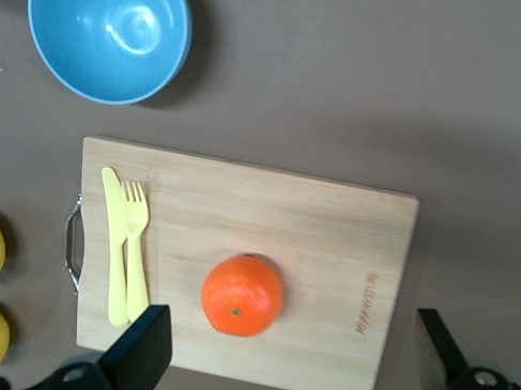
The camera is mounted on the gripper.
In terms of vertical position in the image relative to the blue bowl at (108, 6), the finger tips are further down.
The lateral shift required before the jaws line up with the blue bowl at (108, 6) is 17.8 cm to the left.
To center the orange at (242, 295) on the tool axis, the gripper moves 6.0 cm to the left and 6.5 cm down.
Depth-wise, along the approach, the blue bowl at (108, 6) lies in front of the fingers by 21.8 cm.
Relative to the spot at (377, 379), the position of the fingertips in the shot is higher.
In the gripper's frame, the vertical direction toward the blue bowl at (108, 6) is up.
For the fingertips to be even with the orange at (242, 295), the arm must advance 20.3 cm.
